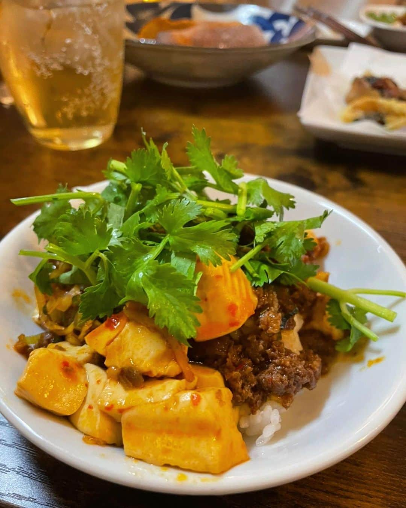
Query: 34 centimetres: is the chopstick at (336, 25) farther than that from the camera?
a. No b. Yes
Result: b
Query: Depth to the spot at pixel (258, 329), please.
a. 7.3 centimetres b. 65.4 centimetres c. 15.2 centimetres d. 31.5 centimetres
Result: d
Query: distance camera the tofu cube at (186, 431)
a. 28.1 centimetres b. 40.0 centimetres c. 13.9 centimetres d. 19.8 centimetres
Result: a
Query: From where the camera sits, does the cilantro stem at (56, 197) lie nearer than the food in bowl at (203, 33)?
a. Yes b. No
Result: a
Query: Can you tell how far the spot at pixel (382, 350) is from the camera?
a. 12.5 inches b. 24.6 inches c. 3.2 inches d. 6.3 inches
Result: a
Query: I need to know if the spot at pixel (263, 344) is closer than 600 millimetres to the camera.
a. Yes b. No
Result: a
